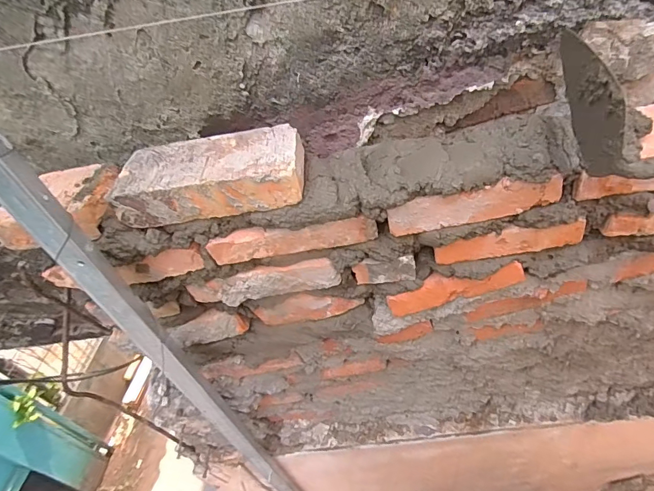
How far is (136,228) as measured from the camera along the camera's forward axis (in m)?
0.426

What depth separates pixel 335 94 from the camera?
0.437 m

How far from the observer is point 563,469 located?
0.917m

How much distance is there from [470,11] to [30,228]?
0.450 m

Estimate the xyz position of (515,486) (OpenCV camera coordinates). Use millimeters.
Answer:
(470, 596, 1006)

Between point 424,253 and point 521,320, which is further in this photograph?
point 521,320

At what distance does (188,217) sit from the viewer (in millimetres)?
414

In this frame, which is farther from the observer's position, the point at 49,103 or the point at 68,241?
the point at 49,103

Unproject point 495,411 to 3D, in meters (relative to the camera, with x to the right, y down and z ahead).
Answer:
(0.312, 0.305, 0.740)

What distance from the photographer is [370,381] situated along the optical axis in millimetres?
683

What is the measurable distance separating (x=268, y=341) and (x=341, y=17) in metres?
0.414

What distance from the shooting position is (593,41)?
0.383 metres

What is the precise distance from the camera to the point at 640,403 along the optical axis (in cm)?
69.0

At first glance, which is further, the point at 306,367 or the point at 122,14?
the point at 306,367

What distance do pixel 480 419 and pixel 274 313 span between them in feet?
1.545

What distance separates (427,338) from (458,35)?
39.3 cm

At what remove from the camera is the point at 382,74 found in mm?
422

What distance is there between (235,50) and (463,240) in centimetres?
32.1

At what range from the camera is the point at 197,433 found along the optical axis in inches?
28.68

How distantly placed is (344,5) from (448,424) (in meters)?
0.708

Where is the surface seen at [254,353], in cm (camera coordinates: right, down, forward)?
(-9.8, 15.0, 58.9)

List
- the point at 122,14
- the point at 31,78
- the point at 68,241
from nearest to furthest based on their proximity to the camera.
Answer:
the point at 68,241
the point at 122,14
the point at 31,78

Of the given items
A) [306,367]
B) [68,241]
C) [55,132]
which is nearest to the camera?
[68,241]
